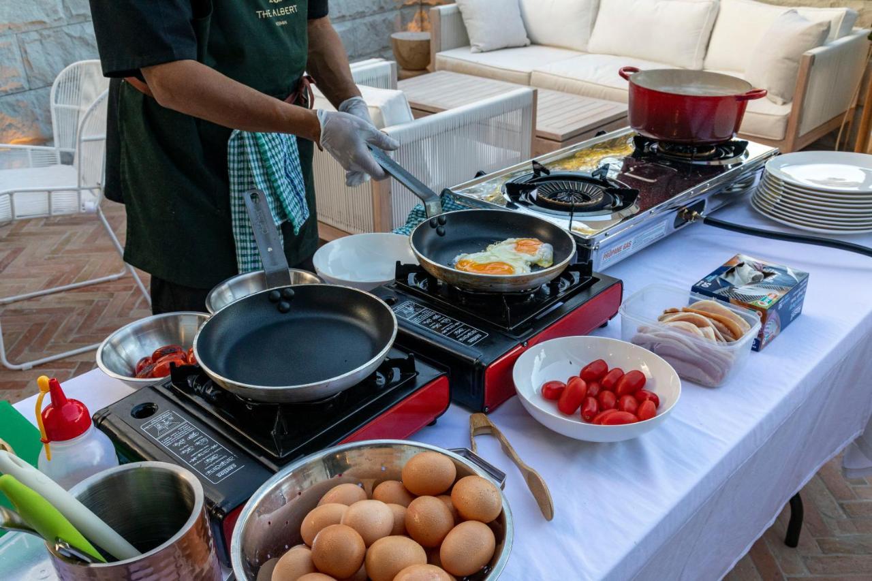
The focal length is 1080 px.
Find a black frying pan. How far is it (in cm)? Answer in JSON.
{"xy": [293, 332], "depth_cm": 143.1}
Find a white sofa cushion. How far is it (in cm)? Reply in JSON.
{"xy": [501, 62], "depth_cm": 463.6}
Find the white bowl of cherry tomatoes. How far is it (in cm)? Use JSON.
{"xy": [597, 388], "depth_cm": 145.8}
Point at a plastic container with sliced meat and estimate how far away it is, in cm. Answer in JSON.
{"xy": [690, 332], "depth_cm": 153.3}
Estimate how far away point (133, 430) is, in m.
1.34
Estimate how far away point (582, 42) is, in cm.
479.6
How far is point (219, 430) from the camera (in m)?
1.33
